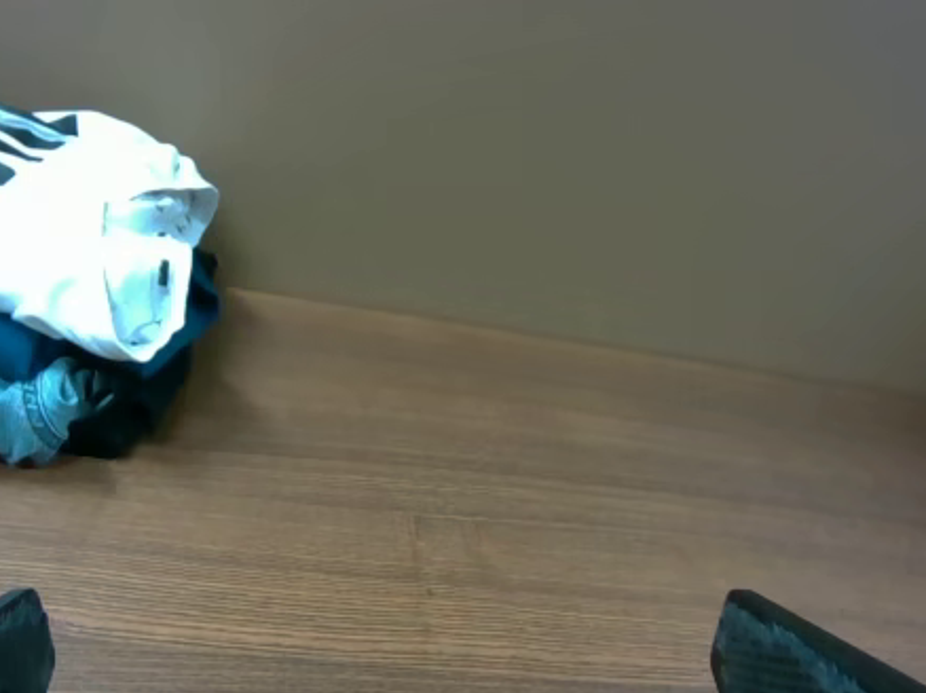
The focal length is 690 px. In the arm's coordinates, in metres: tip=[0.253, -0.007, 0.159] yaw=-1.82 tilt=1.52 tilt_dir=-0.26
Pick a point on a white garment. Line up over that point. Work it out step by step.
White garment: at (36, 212)
Where the gripper would land: below the picture
Error right in the picture ~ -0.176 m
Error up in the picture ~ 0.290 m
Picture right, in the arm's axes = (cos(yaw), sin(yaw)) = (cos(-1.82), sin(-1.82)) = (-0.247, -0.969)
Picture up, in the arm's axes = (-sin(yaw), cos(yaw)) = (0.969, -0.247)
Move = error right * picture right + error up * picture up = -0.176 * (-0.247, -0.969) + 0.290 * (0.969, -0.247) = (0.324, 0.099) m
New position = tip + move = (0.253, -0.007) + (0.324, 0.099) = (0.577, 0.092) m
Distance to move = sqrt(0.324**2 + 0.099**2) = 0.339 m
Lined up already (within 0.02 m)? 0.339 >= 0.02, so no
